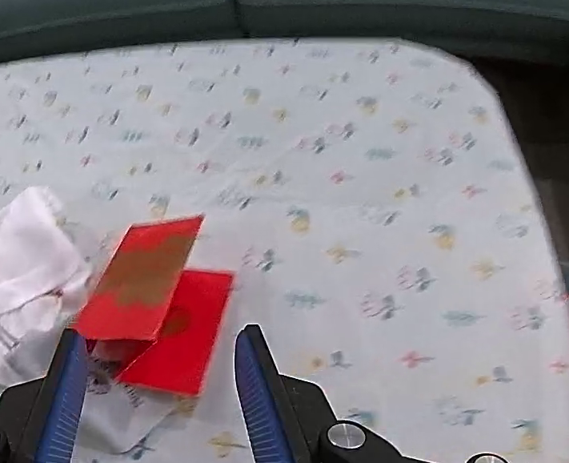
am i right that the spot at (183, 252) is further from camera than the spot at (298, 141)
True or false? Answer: False
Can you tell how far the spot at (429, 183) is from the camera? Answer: 34.3 centimeters
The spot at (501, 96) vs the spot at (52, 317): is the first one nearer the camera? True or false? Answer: False
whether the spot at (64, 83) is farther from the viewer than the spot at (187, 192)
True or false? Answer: True
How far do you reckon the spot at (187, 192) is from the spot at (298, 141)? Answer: 9.3 centimeters
